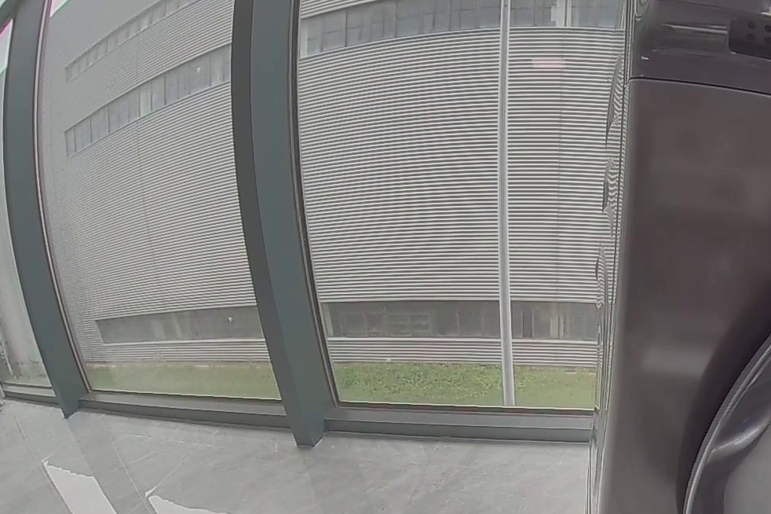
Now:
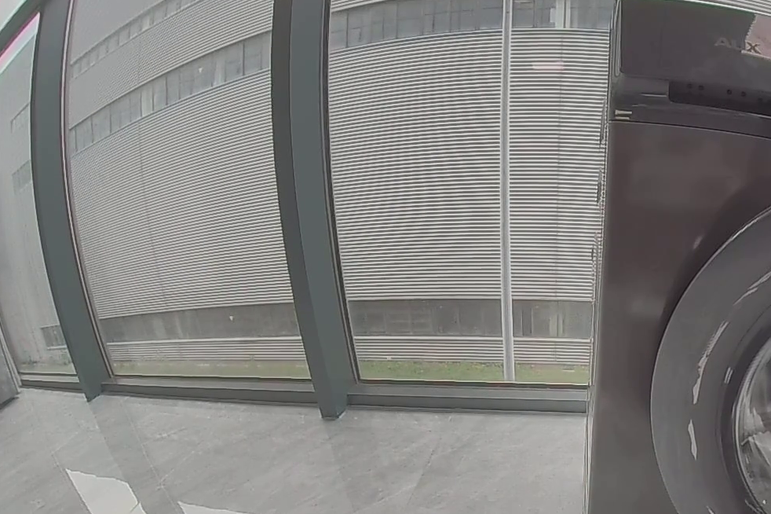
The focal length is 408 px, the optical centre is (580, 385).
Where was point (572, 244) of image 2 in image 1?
[574, 248]
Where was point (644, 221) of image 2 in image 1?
[686, 244]
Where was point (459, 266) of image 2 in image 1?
[445, 278]
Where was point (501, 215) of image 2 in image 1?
[499, 218]
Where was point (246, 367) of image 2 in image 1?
[220, 386]
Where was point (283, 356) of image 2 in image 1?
[257, 376]
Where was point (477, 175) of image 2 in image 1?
[474, 176]
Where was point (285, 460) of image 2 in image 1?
[255, 496]
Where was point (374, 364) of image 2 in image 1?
[354, 385]
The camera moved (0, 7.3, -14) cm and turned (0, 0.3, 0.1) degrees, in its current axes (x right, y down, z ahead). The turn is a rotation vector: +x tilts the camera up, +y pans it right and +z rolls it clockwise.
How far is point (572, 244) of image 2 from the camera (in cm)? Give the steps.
Same point in image 1: (574, 248)
Lens distortion: small
Corrected for the turn = (574, 248) rotated by (0, -0.3, -0.1) degrees = (572, 248)
Parallax in y = 248 - 244 = 4 px, too small to triangulate
Estimated depth ≈ 110.8 cm
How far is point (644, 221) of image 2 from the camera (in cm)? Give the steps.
Same point in image 1: (686, 244)
Lens distortion: too large to triangulate
Estimated depth ≈ 37.0 cm
